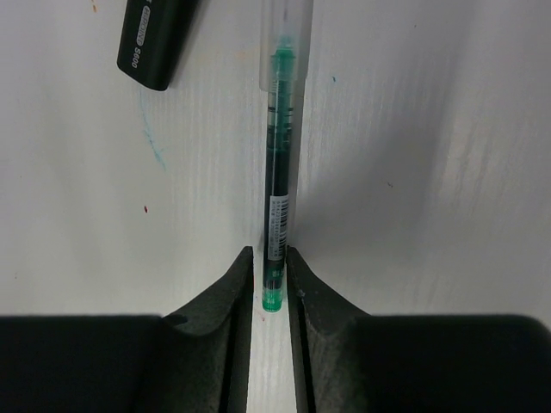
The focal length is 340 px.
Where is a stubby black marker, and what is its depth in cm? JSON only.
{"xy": [156, 27], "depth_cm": 12.3}
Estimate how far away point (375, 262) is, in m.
0.138
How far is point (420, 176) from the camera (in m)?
0.121
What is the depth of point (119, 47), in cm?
13.5
